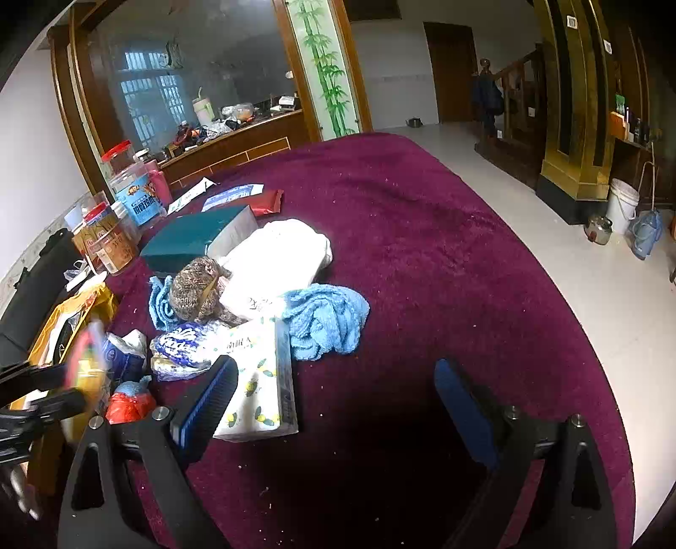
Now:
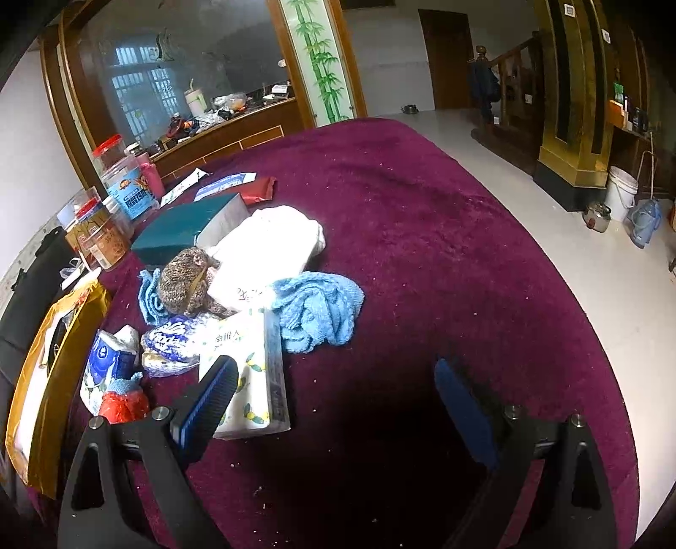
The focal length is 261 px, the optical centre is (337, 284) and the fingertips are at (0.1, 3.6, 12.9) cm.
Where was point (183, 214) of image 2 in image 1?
[194, 223]
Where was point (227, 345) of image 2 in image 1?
[238, 351]
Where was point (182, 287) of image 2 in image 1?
[194, 295]
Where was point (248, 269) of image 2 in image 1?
[259, 279]
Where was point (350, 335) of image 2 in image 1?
[356, 345]
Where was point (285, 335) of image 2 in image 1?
[294, 344]
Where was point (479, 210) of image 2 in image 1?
[480, 225]
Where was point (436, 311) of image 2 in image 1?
[436, 324]
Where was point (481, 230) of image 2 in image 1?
[481, 245]
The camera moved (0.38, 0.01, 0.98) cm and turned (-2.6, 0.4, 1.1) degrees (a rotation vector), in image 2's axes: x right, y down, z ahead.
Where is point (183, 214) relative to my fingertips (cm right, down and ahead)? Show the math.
Same point in image 1: (194, 223)
Lens distortion: too large to triangulate
Depth by eye ≈ 26.1 cm
Right of the camera ≈ -18.1 cm
Down from the camera ≈ -8.3 cm
Offset = (right, down, depth) − fingertips = (-18.1, -8.3, 26.1) − (0.1, 3.6, 12.9) = (-18.2, -11.9, 13.2) cm
Would the fingertips close on that exact spot? no
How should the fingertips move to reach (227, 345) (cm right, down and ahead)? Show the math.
Same point in image 1: (238, 351)
Lens distortion: too large to triangulate
Depth by eye ≈ 14.0 cm
Right of the camera ≈ -6.5 cm
Down from the camera ≈ 3.6 cm
Offset = (right, down, depth) − fingertips = (-6.5, 3.6, 14.0) − (0.1, 3.6, 12.9) = (-6.6, 0.0, 1.1) cm
Would the fingertips close on that exact spot? no
